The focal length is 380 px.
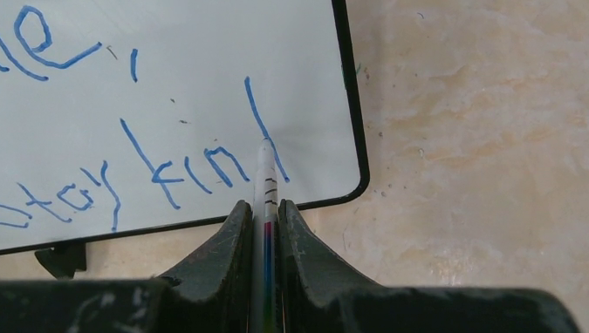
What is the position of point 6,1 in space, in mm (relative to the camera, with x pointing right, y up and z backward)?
(-125, 72, -155)

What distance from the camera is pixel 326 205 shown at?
0.250 metres

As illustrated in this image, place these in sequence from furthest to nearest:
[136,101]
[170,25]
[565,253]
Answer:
1. [565,253]
2. [136,101]
3. [170,25]

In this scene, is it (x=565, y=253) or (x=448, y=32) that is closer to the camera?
(x=565, y=253)

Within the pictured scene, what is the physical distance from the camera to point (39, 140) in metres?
0.207

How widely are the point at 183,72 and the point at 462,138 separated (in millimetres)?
194

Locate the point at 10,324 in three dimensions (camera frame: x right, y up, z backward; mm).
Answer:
(-24, -13, -31)

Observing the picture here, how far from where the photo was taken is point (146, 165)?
0.726 ft

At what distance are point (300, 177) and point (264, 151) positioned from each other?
0.041 meters

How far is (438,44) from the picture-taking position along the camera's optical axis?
0.285 m

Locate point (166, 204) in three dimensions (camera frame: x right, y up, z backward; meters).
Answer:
(-0.084, -0.025, -0.245)

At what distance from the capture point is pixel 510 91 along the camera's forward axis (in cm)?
27.0

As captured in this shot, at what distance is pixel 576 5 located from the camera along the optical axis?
0.901ft

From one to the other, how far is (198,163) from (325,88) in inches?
3.45

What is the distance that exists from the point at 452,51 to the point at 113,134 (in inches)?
9.46

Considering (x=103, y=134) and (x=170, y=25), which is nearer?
(x=170, y=25)

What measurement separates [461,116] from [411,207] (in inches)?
2.94

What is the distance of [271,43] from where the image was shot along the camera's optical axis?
0.567 ft

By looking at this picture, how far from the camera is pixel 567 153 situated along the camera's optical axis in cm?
25.6

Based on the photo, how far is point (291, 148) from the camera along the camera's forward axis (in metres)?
0.216

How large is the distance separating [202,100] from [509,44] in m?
0.226

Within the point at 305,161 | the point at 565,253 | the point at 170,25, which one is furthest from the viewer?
the point at 565,253

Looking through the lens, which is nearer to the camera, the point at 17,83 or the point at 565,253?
the point at 17,83
